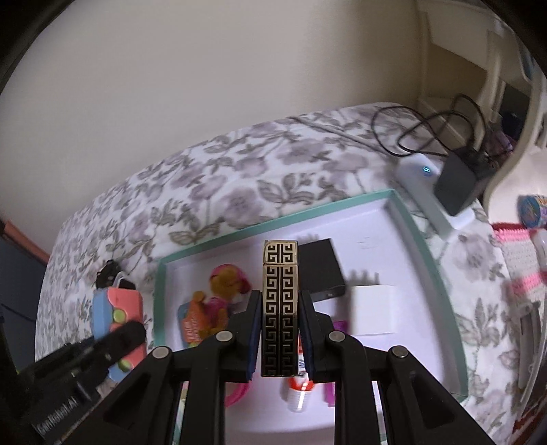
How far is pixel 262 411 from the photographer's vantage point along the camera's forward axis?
0.495ft

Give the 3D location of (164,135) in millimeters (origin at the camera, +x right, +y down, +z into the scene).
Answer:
(-253, -237, 378)

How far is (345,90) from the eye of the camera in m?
0.33

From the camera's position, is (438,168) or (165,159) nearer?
(438,168)

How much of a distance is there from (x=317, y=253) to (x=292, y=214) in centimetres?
5.0

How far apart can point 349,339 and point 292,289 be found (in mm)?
45

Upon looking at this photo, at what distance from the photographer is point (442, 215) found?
6.84 inches

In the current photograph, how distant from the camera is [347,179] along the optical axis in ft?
0.83

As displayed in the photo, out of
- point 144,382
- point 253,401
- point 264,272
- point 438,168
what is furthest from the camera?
point 438,168

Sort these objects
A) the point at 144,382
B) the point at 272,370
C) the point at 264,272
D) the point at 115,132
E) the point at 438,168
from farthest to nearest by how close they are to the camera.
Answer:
the point at 115,132 → the point at 438,168 → the point at 264,272 → the point at 272,370 → the point at 144,382

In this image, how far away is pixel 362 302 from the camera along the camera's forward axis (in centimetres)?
15.6

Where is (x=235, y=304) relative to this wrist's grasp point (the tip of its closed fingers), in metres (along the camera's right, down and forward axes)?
(-0.041, 0.024, 0.064)

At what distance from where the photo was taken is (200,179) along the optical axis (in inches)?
13.03

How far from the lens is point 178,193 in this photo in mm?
330

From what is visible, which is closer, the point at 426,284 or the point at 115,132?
the point at 426,284

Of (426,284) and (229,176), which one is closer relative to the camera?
(426,284)

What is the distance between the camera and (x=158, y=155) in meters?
0.41

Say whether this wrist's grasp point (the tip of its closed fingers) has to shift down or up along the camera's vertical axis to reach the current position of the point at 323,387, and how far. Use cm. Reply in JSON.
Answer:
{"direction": "down", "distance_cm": 9.3}

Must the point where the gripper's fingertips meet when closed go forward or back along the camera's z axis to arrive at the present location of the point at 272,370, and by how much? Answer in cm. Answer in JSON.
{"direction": "back", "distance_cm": 3.4}

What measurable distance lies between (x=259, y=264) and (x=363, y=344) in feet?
0.44

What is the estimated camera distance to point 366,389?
0.05 meters

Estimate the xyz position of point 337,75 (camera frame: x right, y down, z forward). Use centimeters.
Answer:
(11.7, -32.4, 30.6)

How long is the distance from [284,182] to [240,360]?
240mm

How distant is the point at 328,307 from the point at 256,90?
391 mm

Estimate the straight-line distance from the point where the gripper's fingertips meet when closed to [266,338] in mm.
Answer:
32

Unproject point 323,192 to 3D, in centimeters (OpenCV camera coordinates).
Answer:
(5.8, -6.0, 25.2)

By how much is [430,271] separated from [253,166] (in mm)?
276
